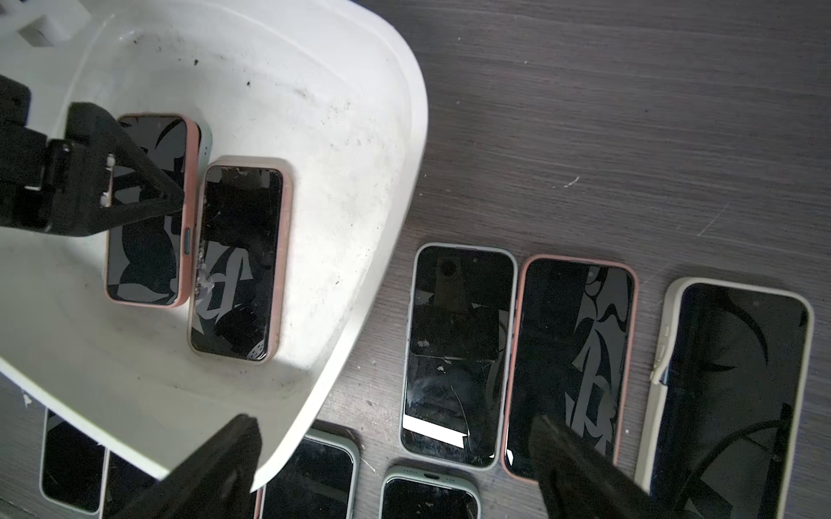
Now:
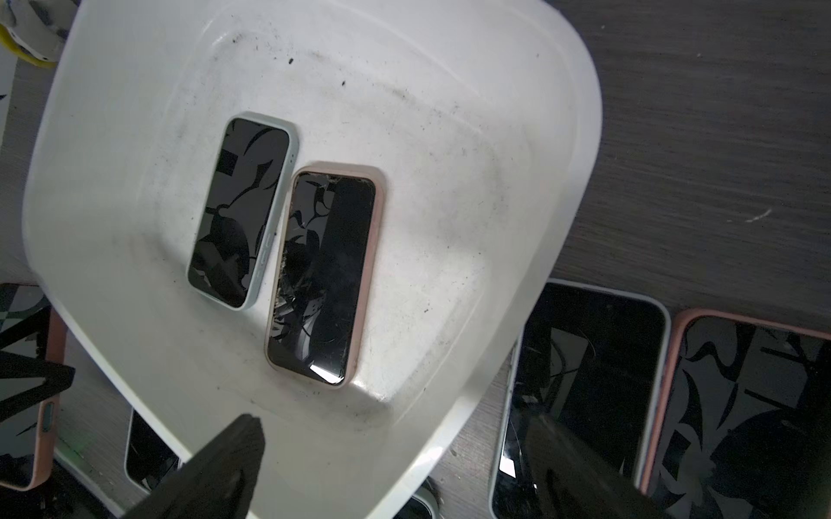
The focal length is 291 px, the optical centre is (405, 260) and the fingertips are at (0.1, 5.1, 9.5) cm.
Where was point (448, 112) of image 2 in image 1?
[342, 108]
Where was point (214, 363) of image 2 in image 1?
[135, 358]
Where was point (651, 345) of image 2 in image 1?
[505, 286]
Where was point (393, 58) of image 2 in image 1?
[290, 61]
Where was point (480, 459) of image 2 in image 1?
[391, 403]
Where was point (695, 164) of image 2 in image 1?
[528, 145]
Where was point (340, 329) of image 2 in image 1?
[259, 308]
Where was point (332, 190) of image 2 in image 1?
[242, 181]
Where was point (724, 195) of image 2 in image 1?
[548, 168]
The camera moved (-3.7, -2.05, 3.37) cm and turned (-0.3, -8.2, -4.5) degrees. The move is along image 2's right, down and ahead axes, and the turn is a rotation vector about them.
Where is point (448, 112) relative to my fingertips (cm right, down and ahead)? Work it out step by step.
Match in image 1: (342, 108)
Lens distortion: small
Without the rotation = (342, 108) rotated by (0.3, 8.2, 4.5) degrees = (396, 106)
Parallax in x = 396 - 448 = -52 px
Pixels from centre = 396 - 405 = -9 px
Depth = (focal length × move right - pixels from centre × move ahead) / parallax = (291 × (-3.7) - (-9) × 3.37) / (-52) = (-1076.7 - (-30.33)) / (-52) = -1046.37 / (-52) = 20.1 cm
Right of the camera ≈ 3.0 cm
Down from the camera ≈ -9.6 cm
From the fingertips = (right, down, depth) - fingertips = (3.0, -9.6, 20.1) - (0.1, 5.1, 9.5) = (2.9, -14.7, 10.6) cm
Between the fingers? no
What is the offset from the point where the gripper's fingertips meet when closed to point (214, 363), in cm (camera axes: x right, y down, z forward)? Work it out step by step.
Match in image 1: (135, 358)
Lens distortion: small
Without the rotation = (135, 358) rotated by (0.3, 8.2, 4.5) degrees = (198, 328)
Parallax in y = 328 - 363 = -35 px
Pixels from centre = 328 - 260 = 68 px
Depth = (focal length × move down - pixels from centre × move ahead) / parallax = (291 × (-2.05) - 68 × 3.37) / (-35) = (-596.55 - 229.16) / (-35) = -825.71 / (-35) = 23.6 cm
Right of the camera ≈ -15.4 cm
Down from the camera ≈ 7.8 cm
From the fingertips = (right, down, depth) - fingertips = (-15.4, 7.8, 23.6) - (0.1, 5.1, 9.5) = (-15.5, 2.7, 14.1) cm
Between the fingers? no
